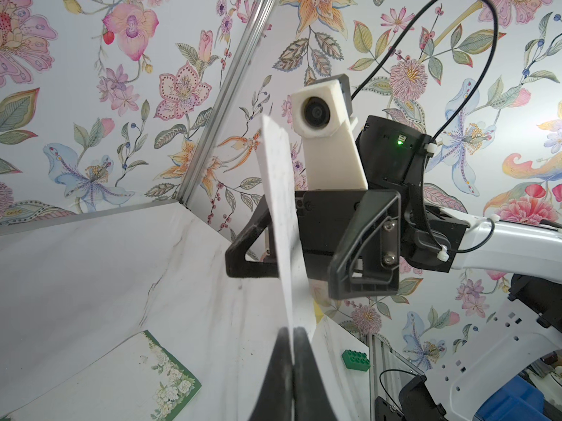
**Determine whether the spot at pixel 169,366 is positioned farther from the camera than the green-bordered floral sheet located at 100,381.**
Yes

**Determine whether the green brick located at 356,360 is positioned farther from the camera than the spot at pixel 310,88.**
Yes

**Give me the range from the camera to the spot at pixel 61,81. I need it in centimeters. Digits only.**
43.0

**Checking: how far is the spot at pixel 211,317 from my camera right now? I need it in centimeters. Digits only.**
49.8

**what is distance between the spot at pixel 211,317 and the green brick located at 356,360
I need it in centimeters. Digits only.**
35.0

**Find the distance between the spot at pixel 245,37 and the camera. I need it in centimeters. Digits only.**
71.5

